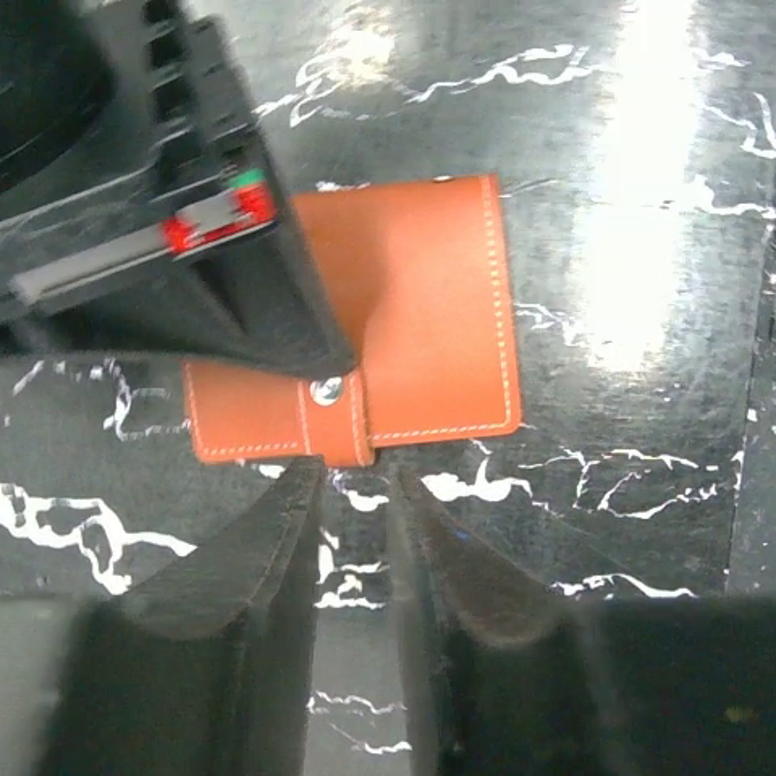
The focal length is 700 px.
gap fingertips the brown card holder @ x=406, y=238 (cm) = 9.0
